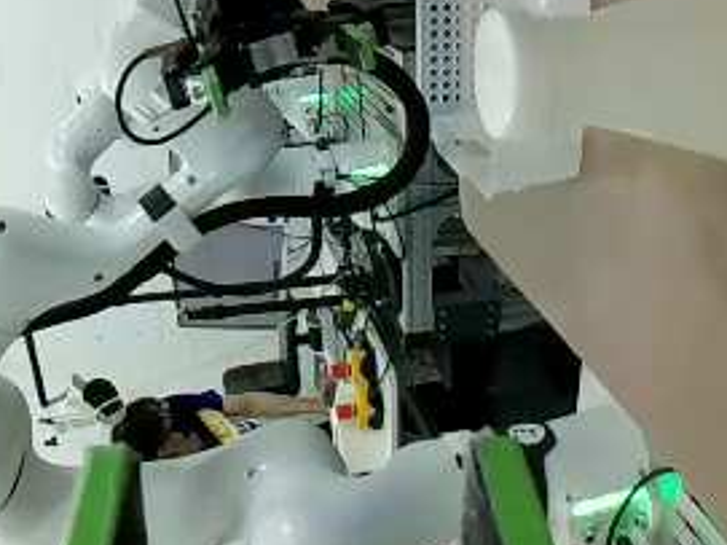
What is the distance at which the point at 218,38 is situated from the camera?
616mm

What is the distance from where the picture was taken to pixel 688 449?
590mm

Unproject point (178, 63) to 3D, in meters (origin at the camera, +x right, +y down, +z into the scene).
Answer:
(-0.121, -0.138, 0.622)

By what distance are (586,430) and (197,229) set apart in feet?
1.38

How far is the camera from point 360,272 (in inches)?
90.34

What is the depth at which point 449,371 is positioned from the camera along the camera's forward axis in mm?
2570

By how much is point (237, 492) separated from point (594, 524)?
13.42 inches

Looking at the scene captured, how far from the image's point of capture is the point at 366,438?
2094 millimetres

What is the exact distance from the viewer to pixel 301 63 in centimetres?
62.6

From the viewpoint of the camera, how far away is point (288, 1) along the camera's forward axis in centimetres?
64.8

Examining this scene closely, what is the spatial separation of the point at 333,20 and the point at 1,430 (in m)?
0.46

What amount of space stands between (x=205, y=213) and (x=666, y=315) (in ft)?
1.34

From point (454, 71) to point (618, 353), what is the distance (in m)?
0.31

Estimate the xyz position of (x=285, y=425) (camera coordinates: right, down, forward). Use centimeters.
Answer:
(-7.6, 15.3, 95.9)

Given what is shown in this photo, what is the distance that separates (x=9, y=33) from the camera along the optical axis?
405.9cm

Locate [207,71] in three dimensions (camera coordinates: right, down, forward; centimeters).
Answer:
(-9.4, -12.2, 57.5)

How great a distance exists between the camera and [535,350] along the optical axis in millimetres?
2443
